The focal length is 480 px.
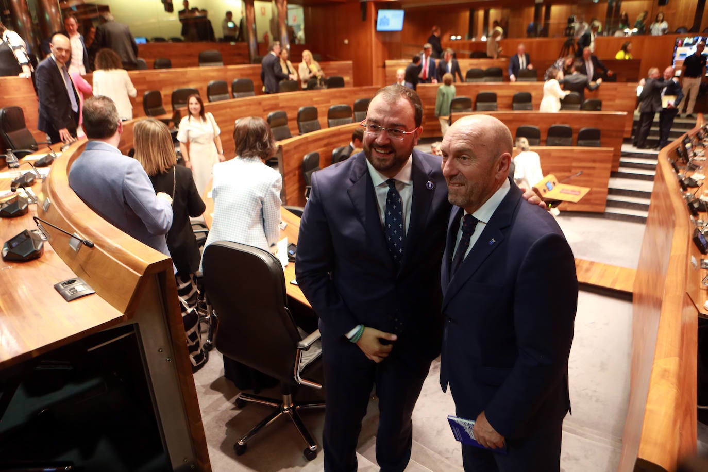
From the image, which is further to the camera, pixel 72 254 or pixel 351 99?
pixel 351 99

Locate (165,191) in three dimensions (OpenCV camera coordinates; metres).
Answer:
(-1.12, -0.27, 2.84)

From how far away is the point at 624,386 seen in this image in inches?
120

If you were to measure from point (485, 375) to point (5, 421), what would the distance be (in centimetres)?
185

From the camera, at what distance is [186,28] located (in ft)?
34.6

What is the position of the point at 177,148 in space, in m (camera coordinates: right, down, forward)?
(-2.53, -1.26, 6.83)

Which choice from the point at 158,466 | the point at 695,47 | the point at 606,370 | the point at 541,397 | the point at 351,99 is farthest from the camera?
the point at 695,47

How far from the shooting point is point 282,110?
7602mm

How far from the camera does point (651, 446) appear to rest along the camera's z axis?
1.04m

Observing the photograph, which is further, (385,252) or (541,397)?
(385,252)

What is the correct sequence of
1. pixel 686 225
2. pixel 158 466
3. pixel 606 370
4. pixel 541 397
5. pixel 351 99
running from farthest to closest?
1. pixel 351 99
2. pixel 606 370
3. pixel 686 225
4. pixel 158 466
5. pixel 541 397

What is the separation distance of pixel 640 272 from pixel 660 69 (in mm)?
10204

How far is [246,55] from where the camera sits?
11.5 m

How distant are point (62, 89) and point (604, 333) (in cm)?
512

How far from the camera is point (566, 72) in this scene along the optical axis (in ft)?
31.0

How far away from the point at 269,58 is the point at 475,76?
5139mm

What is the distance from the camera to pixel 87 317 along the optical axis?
4.29ft

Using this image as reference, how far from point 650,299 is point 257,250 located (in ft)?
7.34

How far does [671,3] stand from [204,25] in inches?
461

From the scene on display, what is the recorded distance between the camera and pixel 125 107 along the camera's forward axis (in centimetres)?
543

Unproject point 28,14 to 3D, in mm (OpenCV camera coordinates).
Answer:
(-3897, -2646, 5699)

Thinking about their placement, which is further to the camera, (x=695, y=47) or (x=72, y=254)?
(x=695, y=47)

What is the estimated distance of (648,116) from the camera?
8.41m
